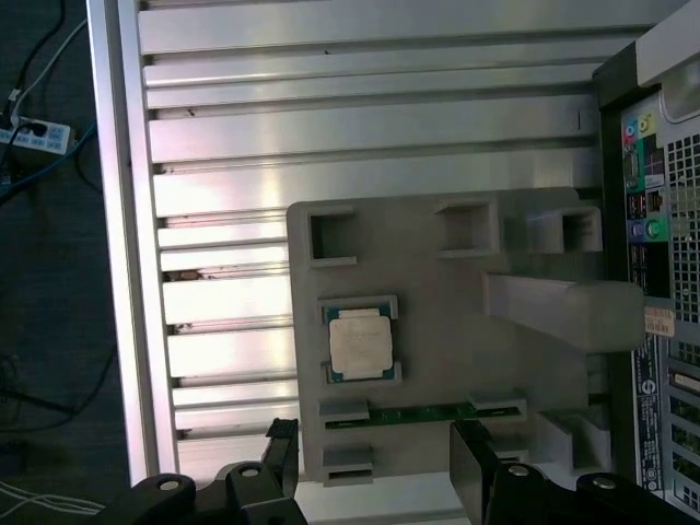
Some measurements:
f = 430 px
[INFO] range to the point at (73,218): 111 cm
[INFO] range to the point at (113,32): 31 cm
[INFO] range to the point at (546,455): 31 cm
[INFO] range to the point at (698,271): 25 cm
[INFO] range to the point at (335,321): 30 cm
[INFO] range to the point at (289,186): 32 cm
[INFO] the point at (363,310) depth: 30 cm
